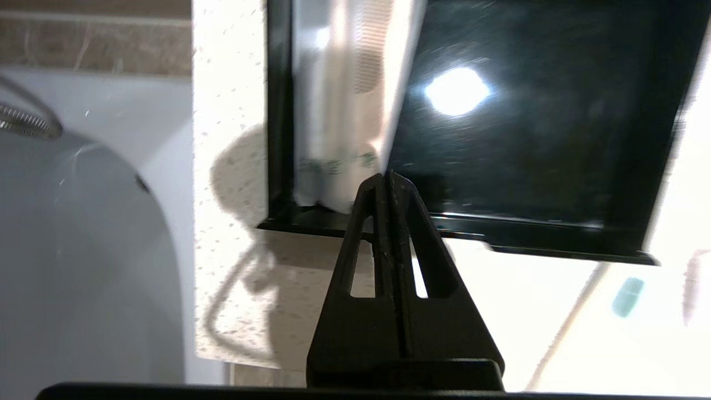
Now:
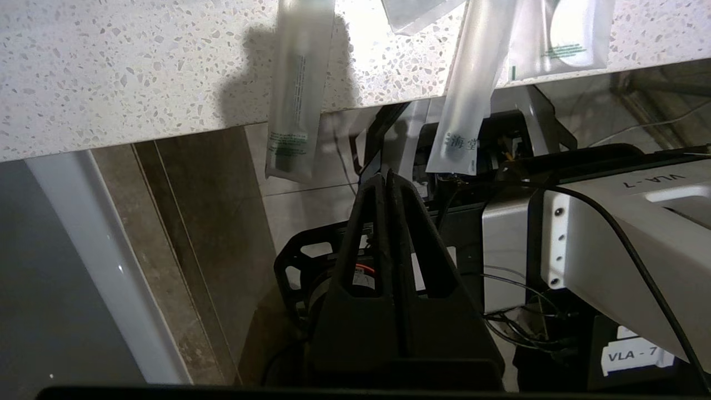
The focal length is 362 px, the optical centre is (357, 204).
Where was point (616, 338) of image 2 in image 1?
out of view
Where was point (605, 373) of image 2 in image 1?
out of view
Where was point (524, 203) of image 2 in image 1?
out of view
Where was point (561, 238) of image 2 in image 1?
out of view
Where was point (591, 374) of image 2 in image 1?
out of view
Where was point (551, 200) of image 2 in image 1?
out of view
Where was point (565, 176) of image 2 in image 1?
out of view
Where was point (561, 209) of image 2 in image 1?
out of view
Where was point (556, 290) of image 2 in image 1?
out of view
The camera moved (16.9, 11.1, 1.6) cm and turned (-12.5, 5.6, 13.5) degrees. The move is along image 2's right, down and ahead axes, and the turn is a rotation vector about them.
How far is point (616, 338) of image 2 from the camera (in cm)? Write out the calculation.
Match in image 1: out of view, so can't triangulate
Depth by eye ≈ 44.0 cm
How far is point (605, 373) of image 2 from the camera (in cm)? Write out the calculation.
Match in image 1: out of view, so can't triangulate
Depth by eye ≈ 45.9 cm
